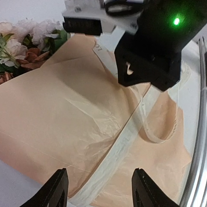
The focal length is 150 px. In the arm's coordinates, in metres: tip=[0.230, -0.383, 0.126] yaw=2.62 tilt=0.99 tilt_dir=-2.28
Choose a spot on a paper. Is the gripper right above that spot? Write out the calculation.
Paper: pixel (33, 125)
Spot straight below the gripper: (84, 175)
Offset right in the image ≈ -0.071 m
Offset up in the image ≈ 0.059 m
Image right, in the arm's axes = (cos(yaw), sin(yaw)) = (cos(2.62), sin(2.62)) = (-0.867, 0.498)
Image up, in the arm's axes = (-sin(yaw), cos(yaw)) = (-0.498, -0.867)
Move = offset right × image right + offset up × image up = -0.071 × (-0.867, 0.498) + 0.059 × (-0.498, -0.867) = (0.032, -0.087) m
New position = tip + move = (0.230, -0.383) + (0.032, -0.087) = (0.262, -0.470) m
Length of the move = √(0.032² + (-0.087)²) = 0.093 m
Lined up (within 0.02 m)? 0.093 ≥ 0.02, so no
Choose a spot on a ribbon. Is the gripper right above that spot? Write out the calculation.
Ribbon: pixel (118, 151)
Spot straight below the gripper: (84, 175)
Offset right in the image ≈ 0.046 m
Offset up in the image ≈ 0.034 m
Image right, in the arm's axes = (cos(yaw), sin(yaw)) = (cos(2.62), sin(2.62)) = (-0.867, 0.498)
Image up, in the arm's axes = (-sin(yaw), cos(yaw)) = (-0.498, -0.867)
Move = offset right × image right + offset up × image up = 0.046 × (-0.867, 0.498) + 0.034 × (-0.498, -0.867) = (-0.057, -0.007) m
New position = tip + move = (0.230, -0.383) + (-0.057, -0.007) = (0.173, -0.390) m
Length of the move = √((-0.057)² + (-0.007)²) = 0.057 m
Lined up (within 0.02 m)? 0.057 ≥ 0.02, so no
